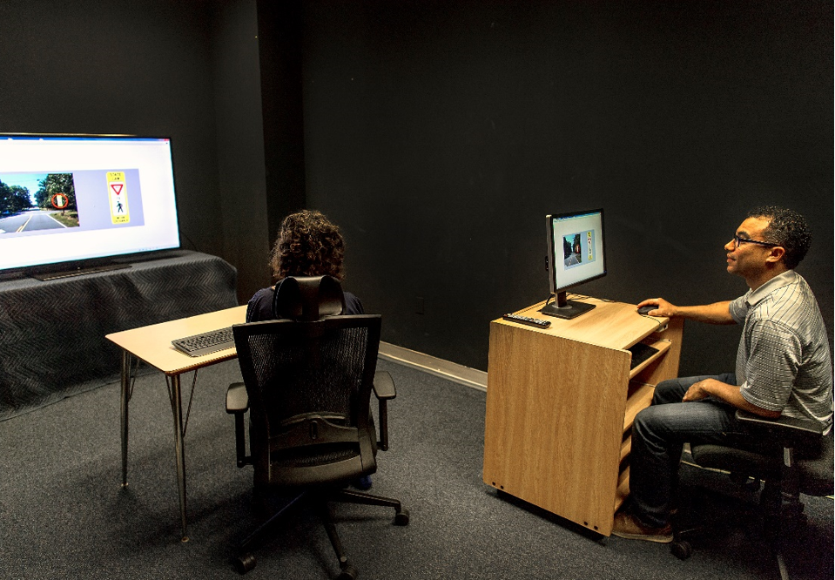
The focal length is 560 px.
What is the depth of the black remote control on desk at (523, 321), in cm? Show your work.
Opposite edges: (503, 315), (550, 325)
True span ≈ 19.0 cm
Apparent span = √((550 - 503)² + (325 - 315)²) = 48 px
Depth = focal length · true span / apparent span = 560 · 19.0 / 48 = 221.7 cm
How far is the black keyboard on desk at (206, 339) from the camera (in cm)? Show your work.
Opposite edges: (175, 348), (232, 334)
True span ≈ 22.1 cm
Apparent span = √((232 - 175)² + (348 - 334)²) = 59 px
Depth = focal length · true span / apparent span = 560 · 22.1 / 59 = 209.8 cm
